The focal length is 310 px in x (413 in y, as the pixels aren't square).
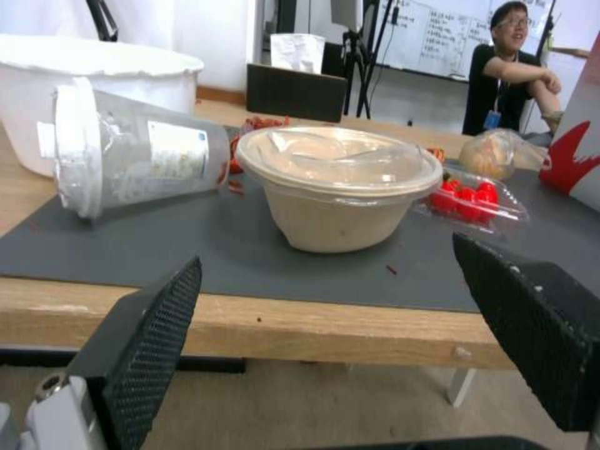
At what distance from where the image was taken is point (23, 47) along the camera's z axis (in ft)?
1.17

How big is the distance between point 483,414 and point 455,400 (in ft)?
0.38

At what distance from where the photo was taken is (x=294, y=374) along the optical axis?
3.848 feet

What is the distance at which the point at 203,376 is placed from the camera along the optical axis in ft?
3.64

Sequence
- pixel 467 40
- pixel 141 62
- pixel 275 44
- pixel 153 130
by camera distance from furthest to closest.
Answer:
pixel 467 40 → pixel 275 44 → pixel 141 62 → pixel 153 130

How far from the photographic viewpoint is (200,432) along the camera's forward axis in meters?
0.97

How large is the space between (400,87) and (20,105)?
9.744ft

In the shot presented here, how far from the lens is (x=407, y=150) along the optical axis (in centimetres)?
33.5

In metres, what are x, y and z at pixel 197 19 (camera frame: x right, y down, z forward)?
(-0.233, -0.362, 0.696)

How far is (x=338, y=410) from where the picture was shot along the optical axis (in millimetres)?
1086

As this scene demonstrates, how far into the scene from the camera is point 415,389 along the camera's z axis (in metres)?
1.19

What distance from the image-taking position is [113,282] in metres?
0.23

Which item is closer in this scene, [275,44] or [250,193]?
[250,193]

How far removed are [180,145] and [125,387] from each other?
0.828 ft

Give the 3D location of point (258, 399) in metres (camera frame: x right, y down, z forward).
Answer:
(-0.144, 0.455, 1.077)

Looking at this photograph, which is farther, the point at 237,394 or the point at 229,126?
the point at 237,394

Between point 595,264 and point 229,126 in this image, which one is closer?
point 595,264

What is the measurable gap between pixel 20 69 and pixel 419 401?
1.28 m

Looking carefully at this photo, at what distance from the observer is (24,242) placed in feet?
0.80

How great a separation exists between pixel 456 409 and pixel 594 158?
35.72 inches

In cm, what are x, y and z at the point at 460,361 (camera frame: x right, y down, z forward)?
(12.4, 7.6, 23.2)

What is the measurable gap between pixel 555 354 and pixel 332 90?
2.251 ft

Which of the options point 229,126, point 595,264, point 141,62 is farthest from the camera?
point 229,126
